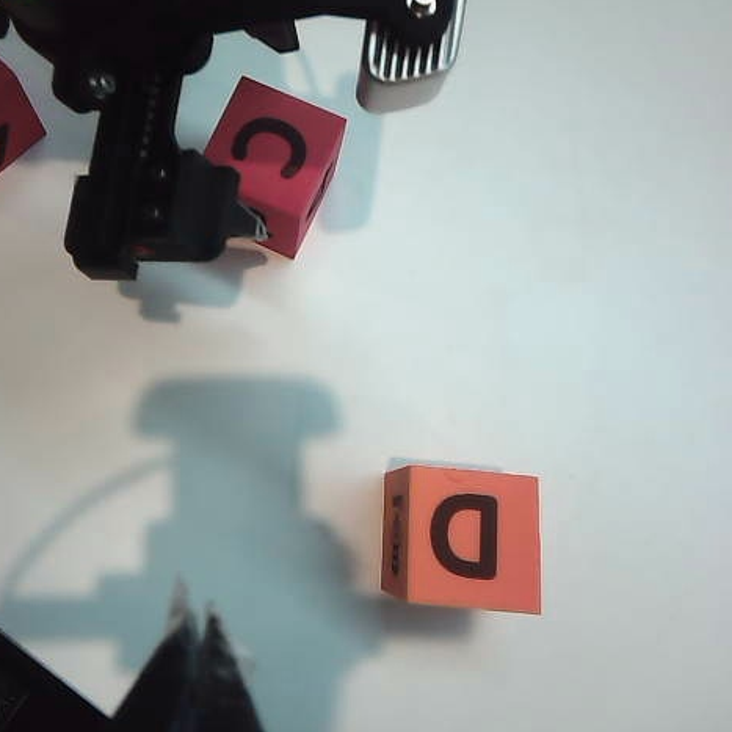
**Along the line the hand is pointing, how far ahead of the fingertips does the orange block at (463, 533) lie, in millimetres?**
135 mm.

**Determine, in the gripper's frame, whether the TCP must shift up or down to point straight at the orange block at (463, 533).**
Down.

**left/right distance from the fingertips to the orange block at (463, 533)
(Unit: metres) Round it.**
0.08 m to the right.

